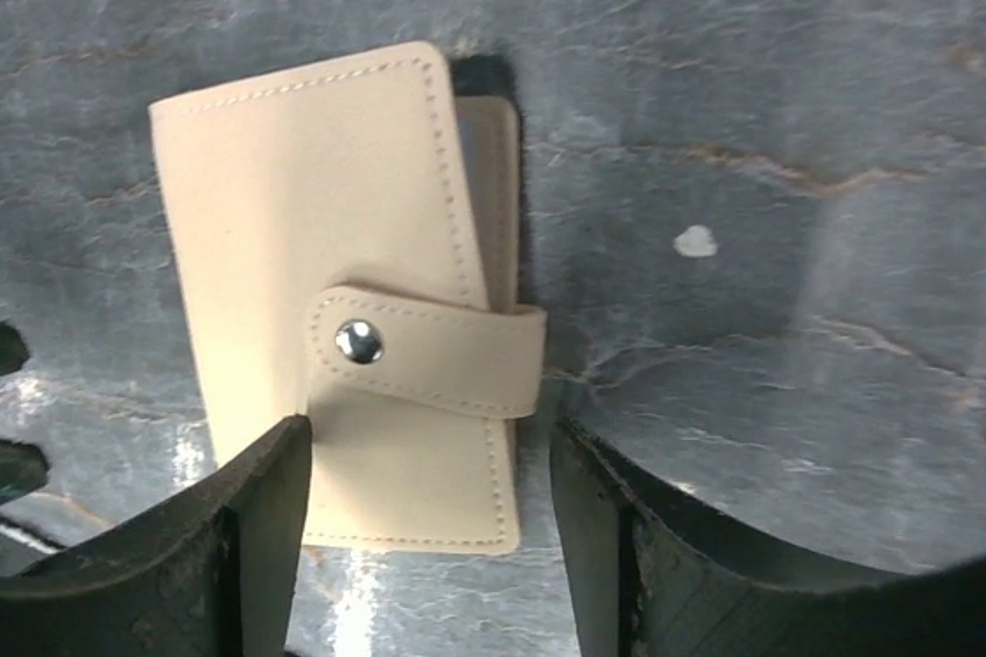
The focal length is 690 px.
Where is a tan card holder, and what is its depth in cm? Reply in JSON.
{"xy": [345, 267], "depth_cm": 13.6}
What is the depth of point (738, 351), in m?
0.136
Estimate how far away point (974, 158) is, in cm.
11.3
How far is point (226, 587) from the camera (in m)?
0.090
